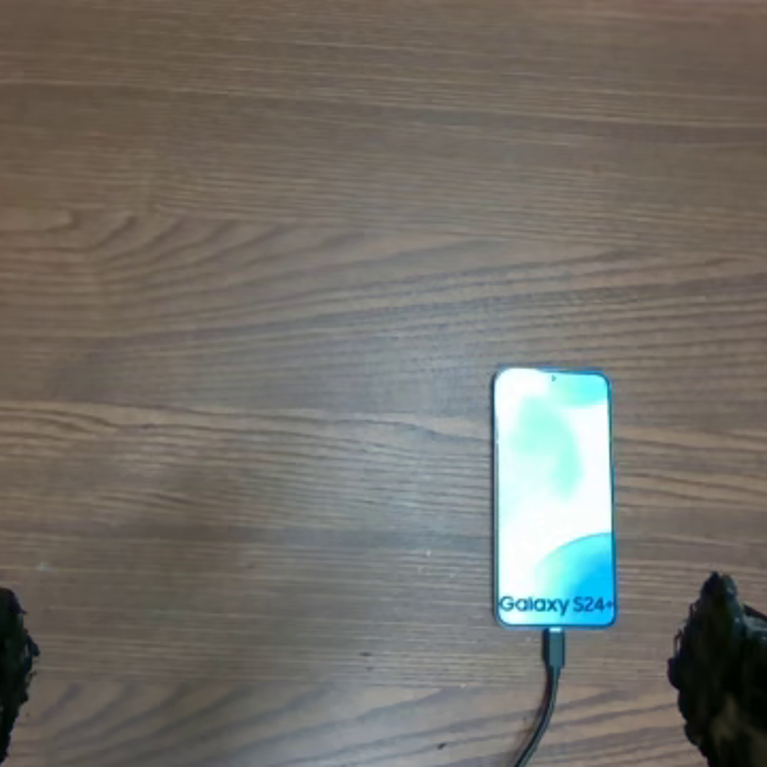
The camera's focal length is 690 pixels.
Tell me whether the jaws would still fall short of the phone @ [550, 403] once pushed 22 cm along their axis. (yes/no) Yes
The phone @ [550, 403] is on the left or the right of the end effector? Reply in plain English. Horizontally, the phone @ [550, 403] is offset from the gripper to the right.
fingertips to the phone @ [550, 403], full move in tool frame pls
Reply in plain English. The TCP reaches the phone @ [550, 403] after a tool-frame translation of 11.7 cm right, 13.3 cm down and 32.0 cm forward.
